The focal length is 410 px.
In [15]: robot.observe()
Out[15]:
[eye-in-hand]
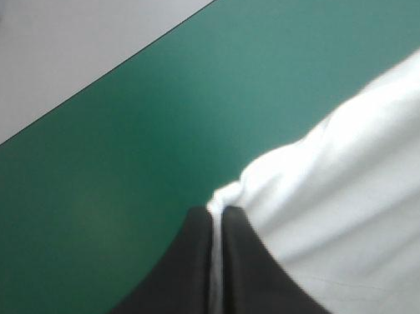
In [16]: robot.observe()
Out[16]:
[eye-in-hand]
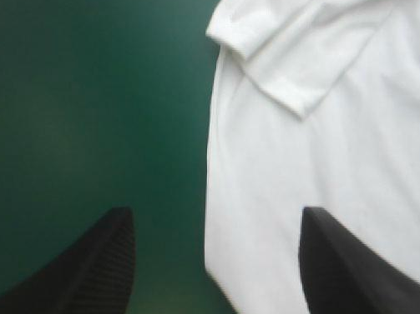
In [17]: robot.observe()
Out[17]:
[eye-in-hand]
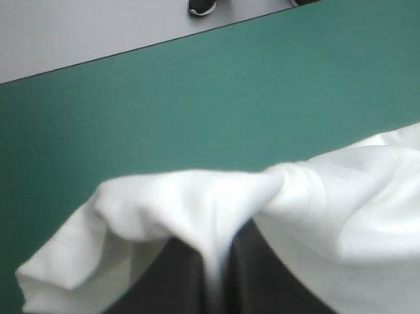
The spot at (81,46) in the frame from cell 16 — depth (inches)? The camera is 16.2 inches from the spot at (81,46) in the frame from cell 16.
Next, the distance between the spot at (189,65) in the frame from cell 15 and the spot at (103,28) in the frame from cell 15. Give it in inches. They're about 49.5 inches apart.
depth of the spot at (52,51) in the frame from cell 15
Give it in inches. 66.3 inches, roughly.
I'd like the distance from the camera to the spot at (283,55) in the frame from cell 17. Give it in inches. Roughly 21.1 inches.
